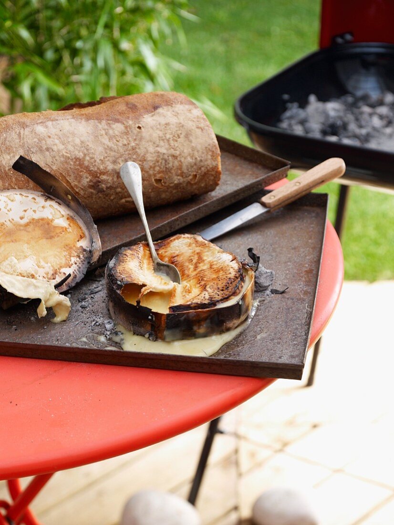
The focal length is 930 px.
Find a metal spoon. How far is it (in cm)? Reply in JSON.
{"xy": [137, 197], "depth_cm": 80.9}
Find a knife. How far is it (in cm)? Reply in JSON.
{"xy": [279, 197], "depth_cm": 85.1}
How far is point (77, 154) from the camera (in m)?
0.833
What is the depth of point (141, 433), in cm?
64.1
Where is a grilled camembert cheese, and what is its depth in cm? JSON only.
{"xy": [182, 302], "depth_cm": 69.6}
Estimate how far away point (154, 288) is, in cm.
70.0
